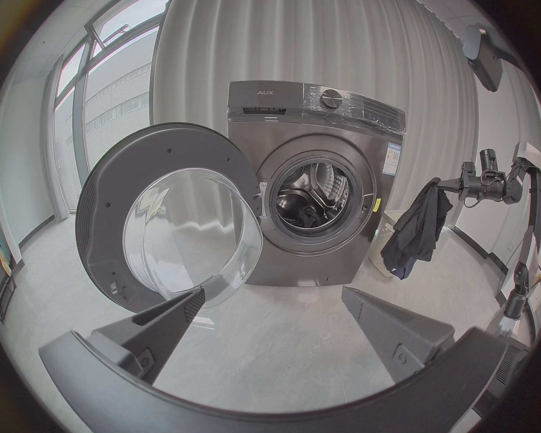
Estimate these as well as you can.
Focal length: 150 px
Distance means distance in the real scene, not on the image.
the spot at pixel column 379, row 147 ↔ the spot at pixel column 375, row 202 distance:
20.2 cm
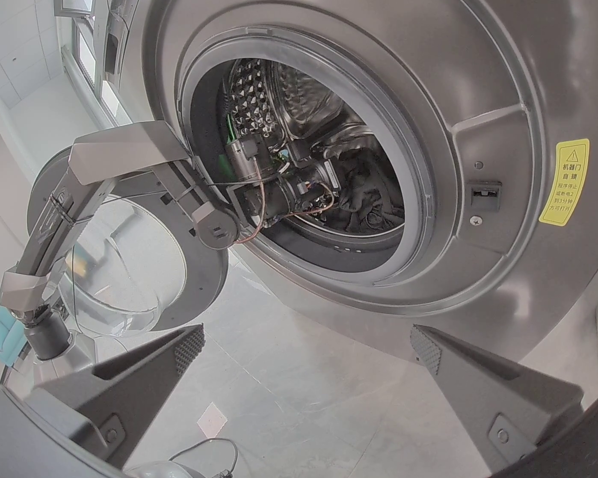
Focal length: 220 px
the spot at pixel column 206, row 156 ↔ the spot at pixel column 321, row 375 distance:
55.2 cm
